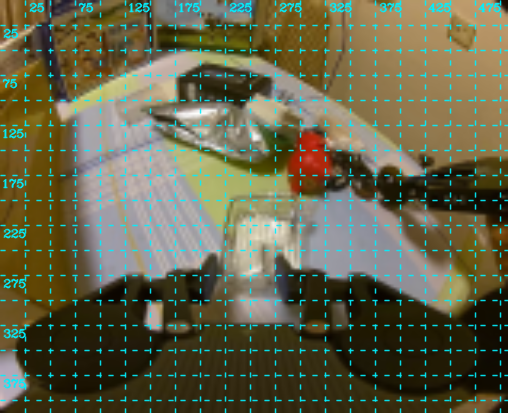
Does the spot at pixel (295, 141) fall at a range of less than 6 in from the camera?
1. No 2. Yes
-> 1
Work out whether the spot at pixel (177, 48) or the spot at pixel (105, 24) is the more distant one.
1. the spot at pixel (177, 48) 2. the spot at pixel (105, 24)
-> 1
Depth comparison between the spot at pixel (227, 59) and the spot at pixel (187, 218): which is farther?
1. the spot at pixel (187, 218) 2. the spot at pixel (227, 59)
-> 2
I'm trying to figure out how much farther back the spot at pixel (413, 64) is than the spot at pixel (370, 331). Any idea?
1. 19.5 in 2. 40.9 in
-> 1
